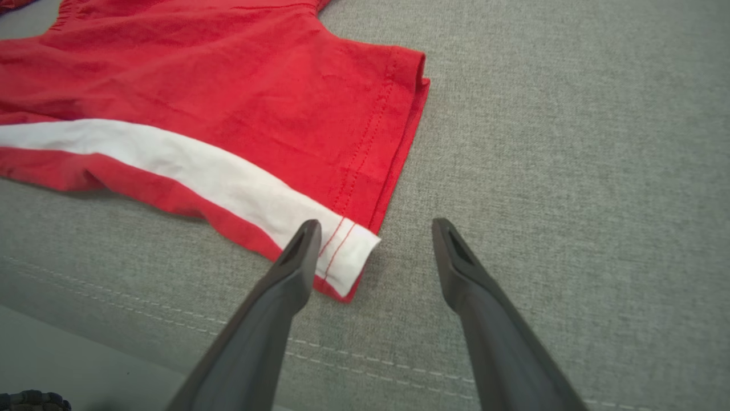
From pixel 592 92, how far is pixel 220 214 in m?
0.189

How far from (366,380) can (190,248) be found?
9.8 cm

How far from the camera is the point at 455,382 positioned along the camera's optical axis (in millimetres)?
99

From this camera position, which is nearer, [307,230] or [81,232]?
[307,230]

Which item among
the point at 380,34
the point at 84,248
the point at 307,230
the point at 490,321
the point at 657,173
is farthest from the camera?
the point at 380,34

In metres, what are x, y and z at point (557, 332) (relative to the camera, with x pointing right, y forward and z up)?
(0.069, 0.100, -0.046)

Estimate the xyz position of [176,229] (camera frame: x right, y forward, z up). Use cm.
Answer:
(-9.3, 13.6, -1.2)

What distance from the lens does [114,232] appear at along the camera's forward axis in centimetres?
14.1

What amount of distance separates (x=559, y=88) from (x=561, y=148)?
0.127 feet

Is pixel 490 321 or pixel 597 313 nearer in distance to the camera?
pixel 490 321

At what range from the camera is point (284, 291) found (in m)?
0.076

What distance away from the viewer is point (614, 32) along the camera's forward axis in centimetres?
16.3

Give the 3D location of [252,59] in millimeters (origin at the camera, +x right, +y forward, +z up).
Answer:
(-67, 166, 86)

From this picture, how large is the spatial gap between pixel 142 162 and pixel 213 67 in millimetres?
72

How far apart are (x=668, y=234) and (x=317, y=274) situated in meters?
0.138

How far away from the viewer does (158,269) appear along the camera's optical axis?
0.131 metres

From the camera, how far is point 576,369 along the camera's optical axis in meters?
0.096

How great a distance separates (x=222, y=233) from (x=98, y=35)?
182 mm

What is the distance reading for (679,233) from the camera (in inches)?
4.15

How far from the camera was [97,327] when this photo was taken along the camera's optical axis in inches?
5.01

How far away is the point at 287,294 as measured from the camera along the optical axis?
0.252 feet

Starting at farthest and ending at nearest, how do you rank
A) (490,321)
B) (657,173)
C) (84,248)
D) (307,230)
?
(84,248), (657,173), (307,230), (490,321)
